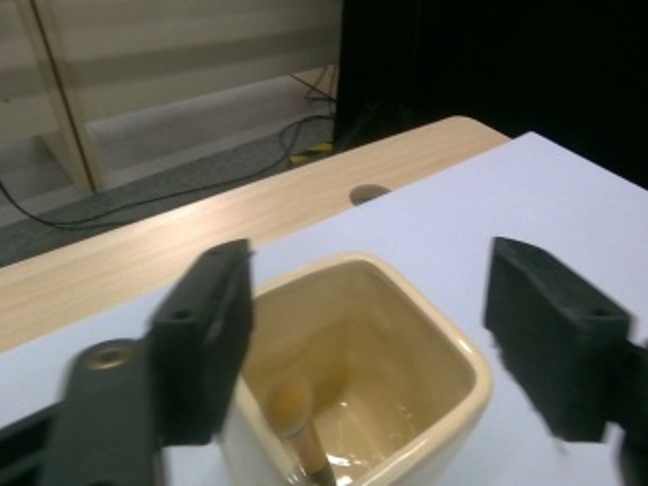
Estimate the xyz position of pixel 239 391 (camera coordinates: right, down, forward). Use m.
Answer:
(-0.026, 0.046, 0.137)

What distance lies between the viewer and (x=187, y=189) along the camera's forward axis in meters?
1.475

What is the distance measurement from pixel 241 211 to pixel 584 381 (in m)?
0.360

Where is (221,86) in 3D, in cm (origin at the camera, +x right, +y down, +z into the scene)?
(-34.3, -52.6, 147.5)

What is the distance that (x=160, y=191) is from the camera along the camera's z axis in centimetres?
145.2

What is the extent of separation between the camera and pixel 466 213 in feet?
1.325

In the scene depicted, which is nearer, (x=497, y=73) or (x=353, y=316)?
(x=353, y=316)

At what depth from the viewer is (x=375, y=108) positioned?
1450mm

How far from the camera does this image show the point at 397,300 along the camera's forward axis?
182mm

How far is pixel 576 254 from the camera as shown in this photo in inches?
14.76

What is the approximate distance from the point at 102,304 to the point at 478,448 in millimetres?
262

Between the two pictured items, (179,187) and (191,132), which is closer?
(179,187)

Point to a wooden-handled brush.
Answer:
(304, 434)

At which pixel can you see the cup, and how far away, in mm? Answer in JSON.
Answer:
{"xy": [466, 359], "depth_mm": 155}

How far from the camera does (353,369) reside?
0.234m

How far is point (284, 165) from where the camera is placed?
164.3cm

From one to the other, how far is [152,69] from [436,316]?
4.439ft

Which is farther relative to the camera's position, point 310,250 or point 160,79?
point 160,79

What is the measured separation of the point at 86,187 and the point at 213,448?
1.338 metres
